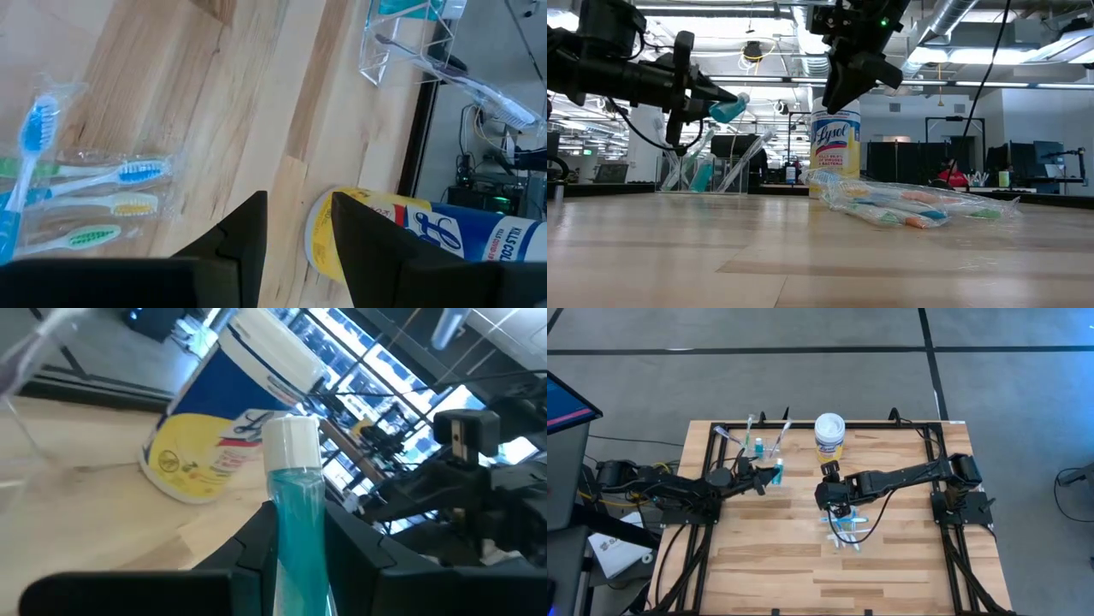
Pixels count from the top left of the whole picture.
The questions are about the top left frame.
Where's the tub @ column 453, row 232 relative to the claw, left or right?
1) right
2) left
1
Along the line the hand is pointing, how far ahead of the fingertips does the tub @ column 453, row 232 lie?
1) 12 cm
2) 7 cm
2
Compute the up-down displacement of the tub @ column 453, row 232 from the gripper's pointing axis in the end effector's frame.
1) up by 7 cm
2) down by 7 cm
2
